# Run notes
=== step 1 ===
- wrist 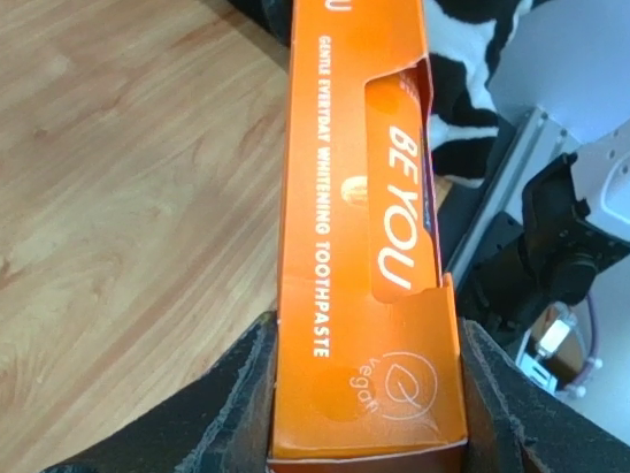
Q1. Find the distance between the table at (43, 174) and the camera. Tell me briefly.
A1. It's 0.498 m away.

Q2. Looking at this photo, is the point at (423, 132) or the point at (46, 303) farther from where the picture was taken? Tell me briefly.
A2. The point at (46, 303) is deeper.

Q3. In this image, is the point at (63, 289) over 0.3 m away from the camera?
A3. Yes

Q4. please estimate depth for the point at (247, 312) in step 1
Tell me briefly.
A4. Estimated at 0.517 m.

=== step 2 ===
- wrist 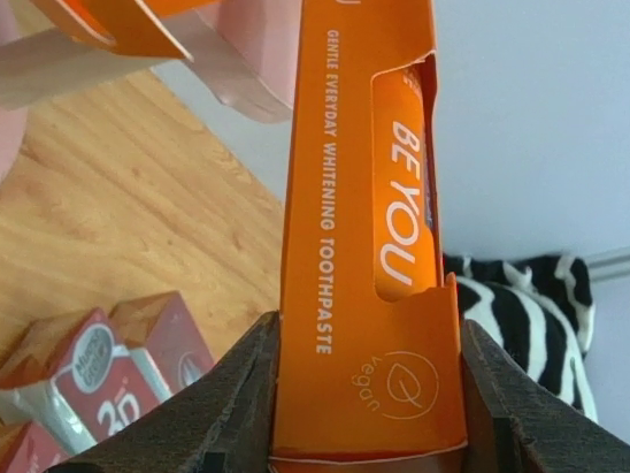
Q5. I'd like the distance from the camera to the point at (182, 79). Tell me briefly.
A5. The depth is 0.598 m.

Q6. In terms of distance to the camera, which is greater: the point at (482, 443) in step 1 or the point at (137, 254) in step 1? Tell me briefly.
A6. Looks like the point at (137, 254) in step 1.

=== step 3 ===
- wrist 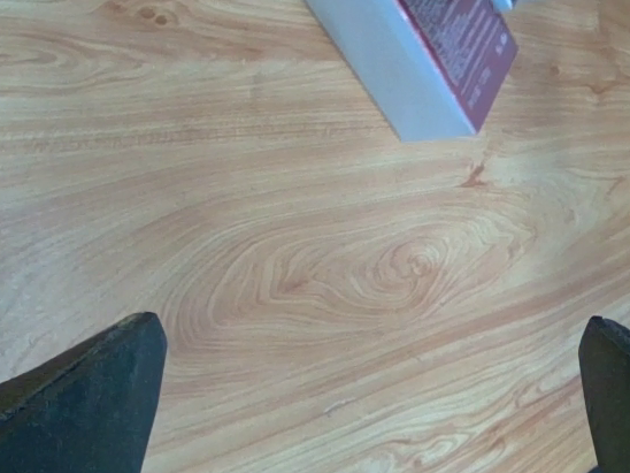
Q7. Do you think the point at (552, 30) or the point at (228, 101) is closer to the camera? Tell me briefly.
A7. Closer: the point at (228, 101)

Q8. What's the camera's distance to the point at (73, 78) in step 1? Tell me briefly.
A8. Roughly 0.550 m from the viewpoint.

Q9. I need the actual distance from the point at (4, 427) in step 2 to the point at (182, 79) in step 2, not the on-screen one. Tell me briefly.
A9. Approximately 0.338 m.

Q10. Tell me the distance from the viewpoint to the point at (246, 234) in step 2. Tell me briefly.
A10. 0.681 m.

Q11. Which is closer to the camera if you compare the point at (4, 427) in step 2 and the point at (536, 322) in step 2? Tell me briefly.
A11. Looks like the point at (4, 427) in step 2.

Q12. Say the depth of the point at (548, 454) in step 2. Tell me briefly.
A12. I'd estimate 0.080 m.

